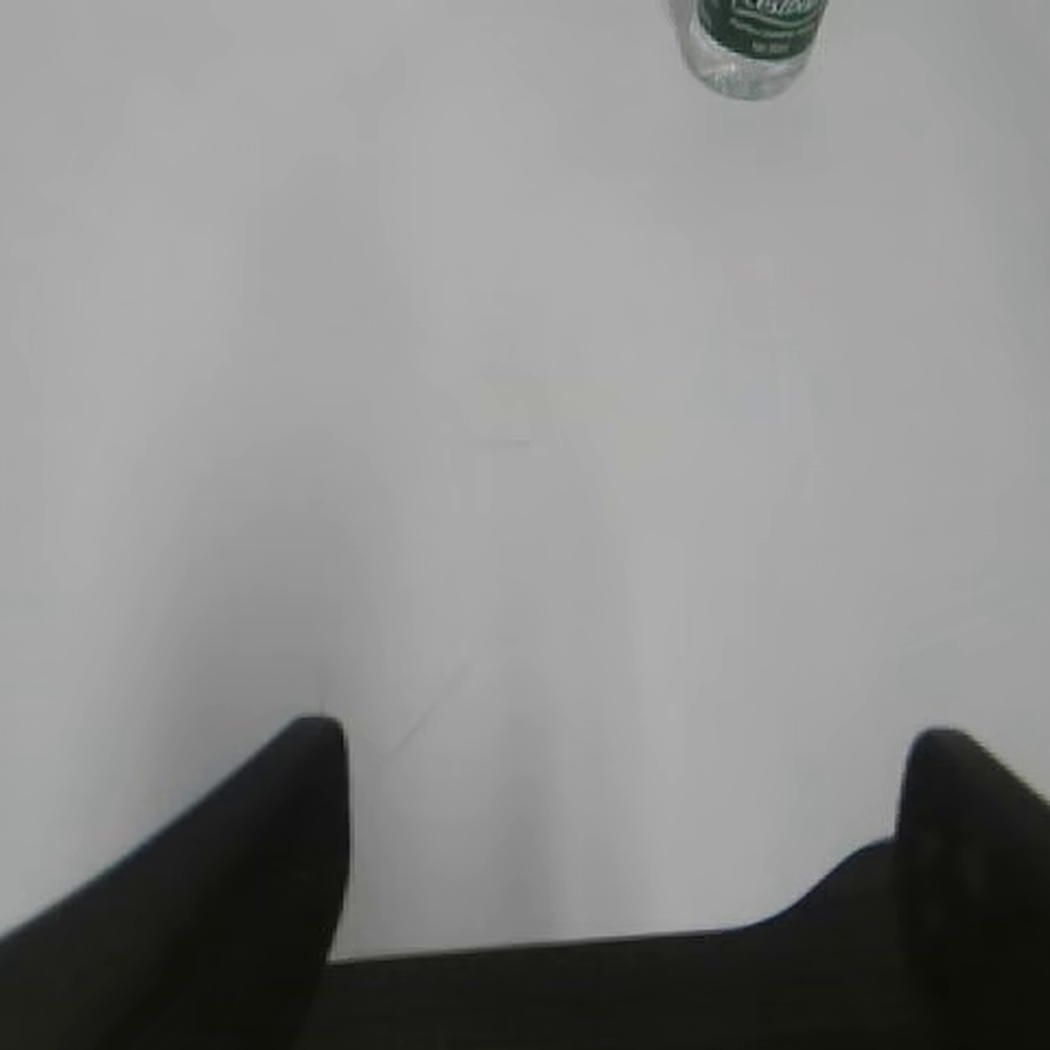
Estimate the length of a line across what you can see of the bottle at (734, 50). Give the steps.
True size ≈ 5.8 cm
Edges: (687, 50), (810, 50)
Apparent size = 810 - 687 = 123 px
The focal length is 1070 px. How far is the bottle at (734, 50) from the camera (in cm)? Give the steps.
Distance = focal length · true size / apparent size = 1070 · 5.8 / 123 = 50.5 cm
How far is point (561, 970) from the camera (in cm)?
33.1
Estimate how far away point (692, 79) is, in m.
0.523
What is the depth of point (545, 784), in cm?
35.6
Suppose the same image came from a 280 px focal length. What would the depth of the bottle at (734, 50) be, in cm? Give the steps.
Distance = focal length · true size / apparent size = 280 · 5.8 / 123 = 13.2 cm
